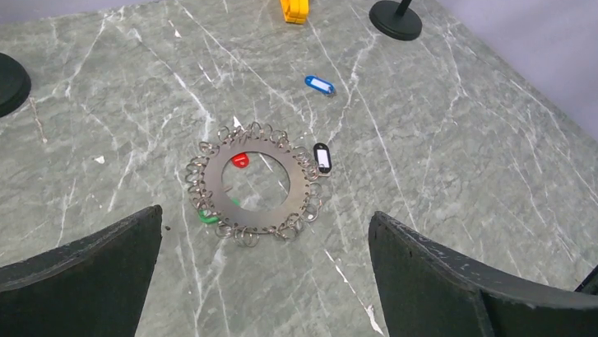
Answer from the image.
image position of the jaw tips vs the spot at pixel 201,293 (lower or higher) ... higher
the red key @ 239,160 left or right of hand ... left
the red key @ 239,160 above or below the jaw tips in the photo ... above
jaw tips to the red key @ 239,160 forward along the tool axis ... 0.222 metres
